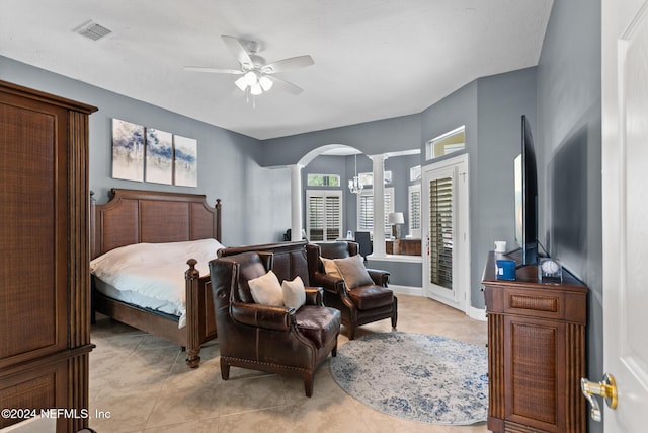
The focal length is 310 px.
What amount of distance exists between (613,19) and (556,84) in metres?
2.19

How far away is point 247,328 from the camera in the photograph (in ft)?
8.00

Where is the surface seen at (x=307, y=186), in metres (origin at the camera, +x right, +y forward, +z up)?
(-0.50, 9.09, 0.90)

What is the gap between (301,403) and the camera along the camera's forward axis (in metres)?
2.23

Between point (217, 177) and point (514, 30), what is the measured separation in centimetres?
486

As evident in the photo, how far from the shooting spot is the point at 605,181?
74 cm

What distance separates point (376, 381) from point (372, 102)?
3.78 metres

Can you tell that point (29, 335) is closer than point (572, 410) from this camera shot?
Yes

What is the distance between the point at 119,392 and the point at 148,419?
52cm

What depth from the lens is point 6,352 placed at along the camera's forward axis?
108cm

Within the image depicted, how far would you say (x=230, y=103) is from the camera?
4.64 m

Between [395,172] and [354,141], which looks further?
[395,172]

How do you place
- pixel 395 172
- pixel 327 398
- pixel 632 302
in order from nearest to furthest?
pixel 632 302 < pixel 327 398 < pixel 395 172

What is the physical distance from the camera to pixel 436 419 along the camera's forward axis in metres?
2.03

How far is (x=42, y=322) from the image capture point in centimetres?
117

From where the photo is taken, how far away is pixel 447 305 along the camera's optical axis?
178 inches

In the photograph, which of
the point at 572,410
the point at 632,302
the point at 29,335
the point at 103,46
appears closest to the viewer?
the point at 632,302

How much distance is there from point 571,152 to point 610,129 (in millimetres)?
1442

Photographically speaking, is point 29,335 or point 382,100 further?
point 382,100

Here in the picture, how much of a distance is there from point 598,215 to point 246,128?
18.3 ft

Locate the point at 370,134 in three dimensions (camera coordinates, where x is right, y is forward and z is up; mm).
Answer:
(845, 5609, 1504)

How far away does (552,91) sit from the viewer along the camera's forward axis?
8.62 feet

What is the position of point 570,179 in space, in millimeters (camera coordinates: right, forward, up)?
(1526, 1894, 226)
